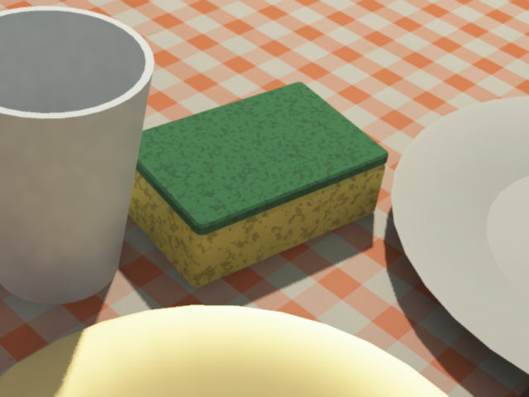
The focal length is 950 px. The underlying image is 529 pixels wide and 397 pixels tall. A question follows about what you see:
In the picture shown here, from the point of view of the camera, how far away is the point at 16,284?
380 millimetres

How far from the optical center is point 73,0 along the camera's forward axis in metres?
0.576

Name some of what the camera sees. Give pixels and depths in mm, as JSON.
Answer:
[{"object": "sponge", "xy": [252, 180], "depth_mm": 403}]

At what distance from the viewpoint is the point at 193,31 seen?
56.3 centimetres

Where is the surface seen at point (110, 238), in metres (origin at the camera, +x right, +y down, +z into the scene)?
(-0.061, 0.016, 0.375)

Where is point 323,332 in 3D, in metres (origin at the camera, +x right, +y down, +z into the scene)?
(0.023, 0.052, 0.367)

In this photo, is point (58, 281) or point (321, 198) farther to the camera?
point (321, 198)

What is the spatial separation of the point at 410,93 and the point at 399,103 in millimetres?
13

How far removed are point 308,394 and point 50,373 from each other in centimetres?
9.4

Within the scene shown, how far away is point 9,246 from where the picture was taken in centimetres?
36.4

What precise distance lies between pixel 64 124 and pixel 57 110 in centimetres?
7.8

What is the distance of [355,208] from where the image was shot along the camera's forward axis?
17.23 inches

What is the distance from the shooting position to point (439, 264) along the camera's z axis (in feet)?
1.336

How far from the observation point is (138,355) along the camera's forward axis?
352mm

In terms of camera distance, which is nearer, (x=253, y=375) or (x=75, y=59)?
(x=253, y=375)

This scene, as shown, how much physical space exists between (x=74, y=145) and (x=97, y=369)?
0.083 m

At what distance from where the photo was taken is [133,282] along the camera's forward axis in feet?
1.311

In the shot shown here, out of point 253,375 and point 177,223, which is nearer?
point 253,375
